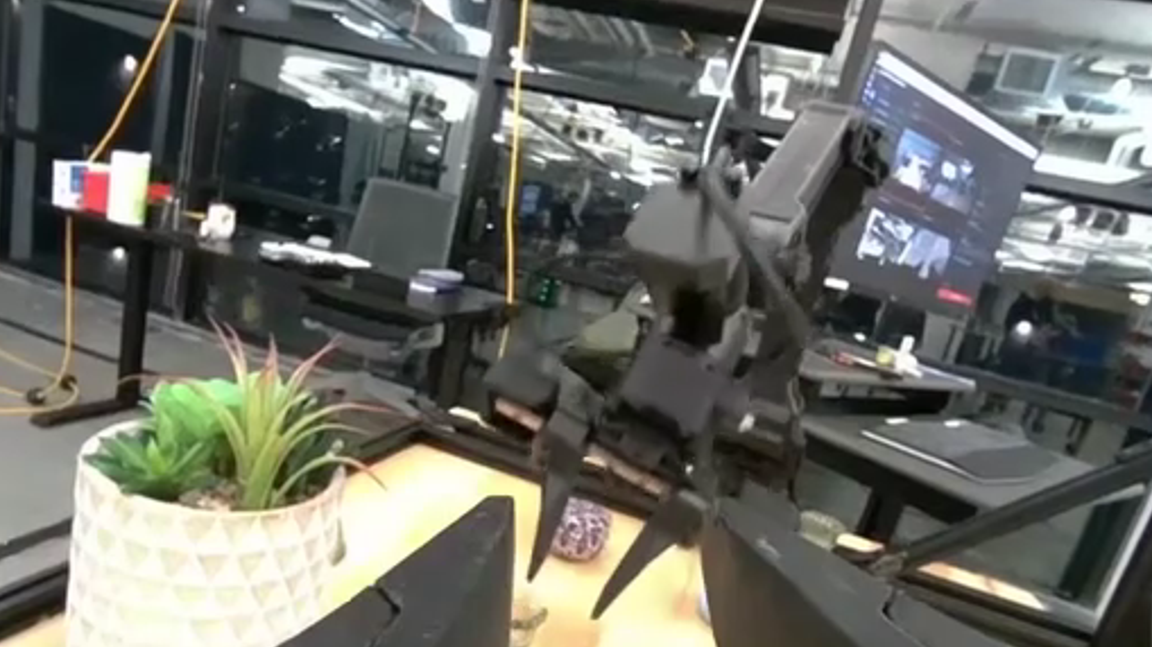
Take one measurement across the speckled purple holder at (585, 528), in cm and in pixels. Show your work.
True span ≈ 5.3 cm
Edge pixels: (572, 560), (594, 505)
Span in the image = √((594 − 572)² + (560 − 505)²) = 59 px
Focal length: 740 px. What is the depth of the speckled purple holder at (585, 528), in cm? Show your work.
Distance = focal length × true span ÷ span in the image = 740 × 5.3 ÷ 59 = 66.5 cm
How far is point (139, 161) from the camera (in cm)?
242.9
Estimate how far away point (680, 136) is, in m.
3.530
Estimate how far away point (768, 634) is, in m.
0.082
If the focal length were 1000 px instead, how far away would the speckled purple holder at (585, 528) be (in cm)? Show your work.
Distance = focal length × true span ÷ span in the image = 1000 × 5.3 ÷ 59 = 89.8 cm
